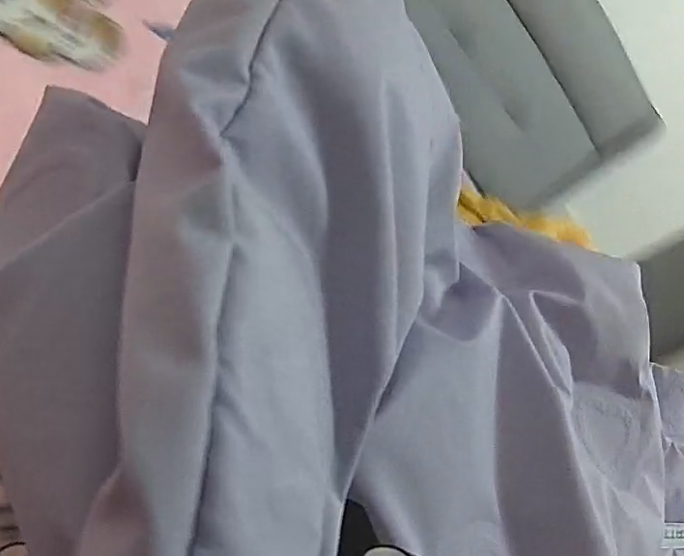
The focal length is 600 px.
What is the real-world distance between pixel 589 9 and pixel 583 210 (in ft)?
2.533

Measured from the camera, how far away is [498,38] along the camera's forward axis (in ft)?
5.420

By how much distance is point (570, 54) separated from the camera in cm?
169.3

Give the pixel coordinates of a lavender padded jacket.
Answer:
(247,258)

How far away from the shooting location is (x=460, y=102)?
1.722 m

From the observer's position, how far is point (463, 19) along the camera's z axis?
5.306 ft

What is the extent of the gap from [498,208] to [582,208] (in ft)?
4.525

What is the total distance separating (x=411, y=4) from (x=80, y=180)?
1.682 m

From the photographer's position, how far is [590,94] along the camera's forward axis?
5.760ft

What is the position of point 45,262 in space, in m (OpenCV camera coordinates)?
(-0.050, -0.003, 0.094)

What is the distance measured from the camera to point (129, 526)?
6.2 cm

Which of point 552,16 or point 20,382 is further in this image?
point 552,16

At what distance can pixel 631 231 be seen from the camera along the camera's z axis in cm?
215.5

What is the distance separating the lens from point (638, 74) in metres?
1.810

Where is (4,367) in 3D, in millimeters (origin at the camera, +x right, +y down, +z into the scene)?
(-55, 14, 85)

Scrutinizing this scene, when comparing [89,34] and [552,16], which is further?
[552,16]

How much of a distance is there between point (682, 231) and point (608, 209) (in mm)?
367
